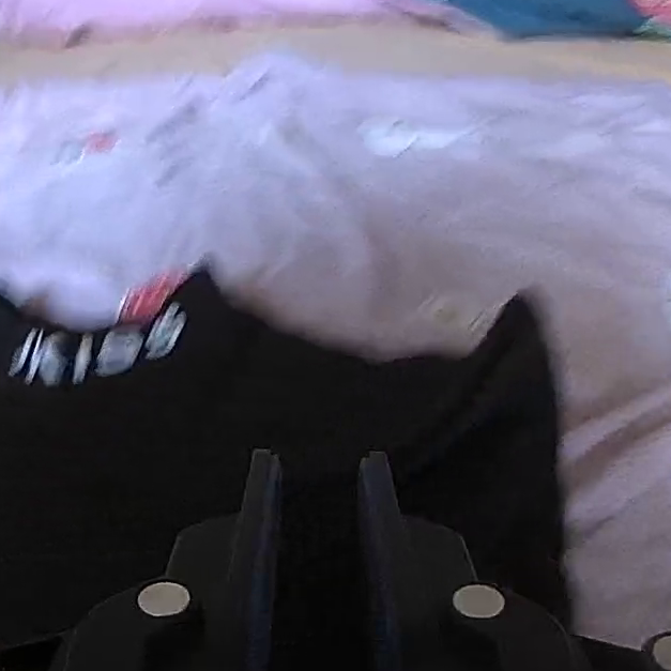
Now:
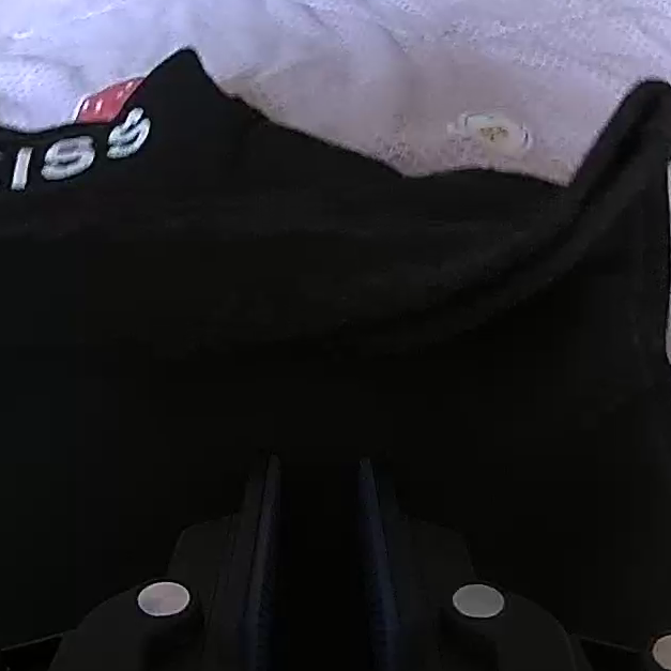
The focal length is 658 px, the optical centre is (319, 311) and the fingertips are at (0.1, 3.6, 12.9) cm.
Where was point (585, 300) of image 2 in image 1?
[499, 447]
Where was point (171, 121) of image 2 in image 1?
[196, 326]
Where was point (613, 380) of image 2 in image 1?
[506, 513]
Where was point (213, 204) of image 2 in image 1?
[229, 398]
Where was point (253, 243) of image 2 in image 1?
[256, 430]
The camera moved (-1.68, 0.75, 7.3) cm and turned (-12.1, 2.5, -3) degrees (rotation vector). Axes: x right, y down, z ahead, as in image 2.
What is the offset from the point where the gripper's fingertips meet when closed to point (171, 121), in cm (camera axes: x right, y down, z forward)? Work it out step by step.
Match in image 1: (196, 326)
Lens distortion: too large to triangulate
Estimated depth ≈ 22.7 cm
Right of the camera ≈ -5.3 cm
Down from the camera ≈ -6.9 cm
From the fingertips = (right, down, depth) − fingertips = (-5.3, -6.9, 22.7) − (0.1, 3.6, 12.9) = (-5.4, -10.5, 9.8) cm
Between the fingers? no
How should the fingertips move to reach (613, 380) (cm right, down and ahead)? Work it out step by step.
Match in image 1: (506, 513)
Lens distortion: noticeable, but triangulation still works here
Without the rotation = (506, 513) rotated by (12.1, -2.5, 3) degrees = (462, 375)
Parallax in x = 462 − 613 = -151 px
Pixels from centre = 462 − 319 = 143 px
Depth = (focal length × move right − pixels from centre × move ahead) ÷ parallax = (658 × (-1.68) − 143 × 7.3) ÷ (-151) = (-1105.44 − 1043.9) ÷ (-151) = -2149.34 ÷ (-151) = 14.2 cm
Right of the camera ≈ 6.9 cm
Down from the camera ≈ 1.6 cm
From the fingertips = (right, down, depth) − fingertips = (6.9, 1.6, 14.2) − (0.1, 3.6, 12.9) = (6.8, -2.0, 1.3) cm
Between the fingers? no
